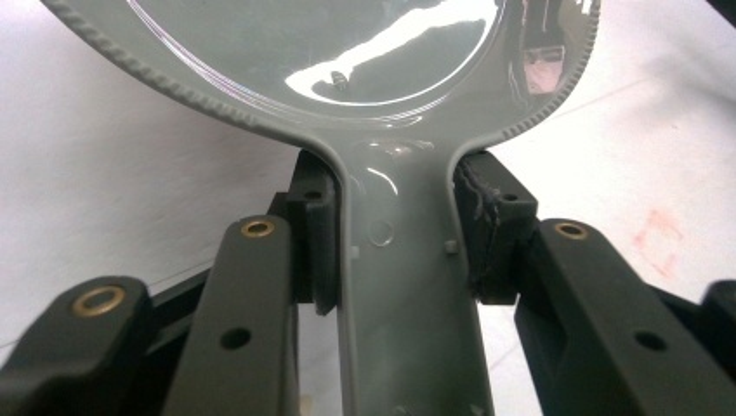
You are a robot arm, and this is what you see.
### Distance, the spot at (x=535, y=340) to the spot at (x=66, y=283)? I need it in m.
0.142 metres.

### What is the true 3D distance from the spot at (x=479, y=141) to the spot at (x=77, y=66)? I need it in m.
0.170 metres.

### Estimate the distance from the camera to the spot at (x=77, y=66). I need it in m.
0.159 metres.

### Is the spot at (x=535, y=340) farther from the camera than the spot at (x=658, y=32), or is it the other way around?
The spot at (x=658, y=32).

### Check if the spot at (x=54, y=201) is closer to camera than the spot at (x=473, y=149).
No.

